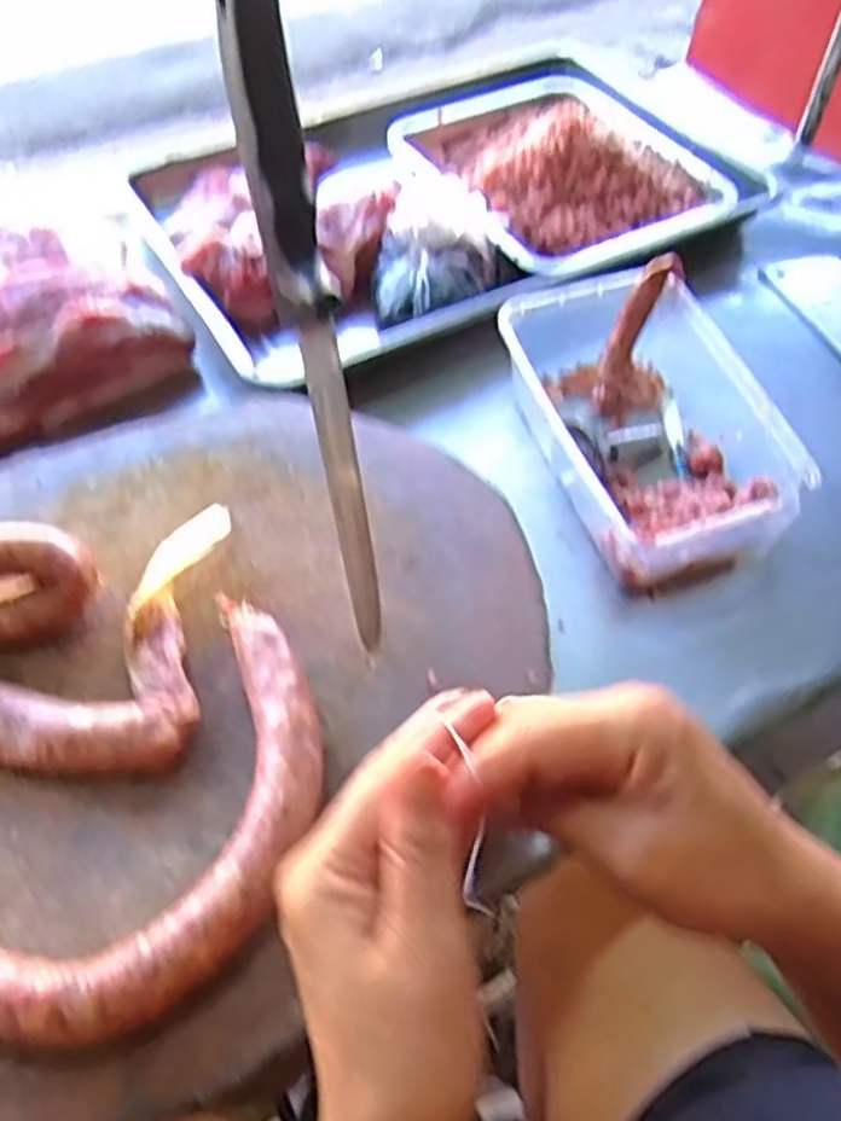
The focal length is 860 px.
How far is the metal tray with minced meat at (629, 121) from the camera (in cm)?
89.1
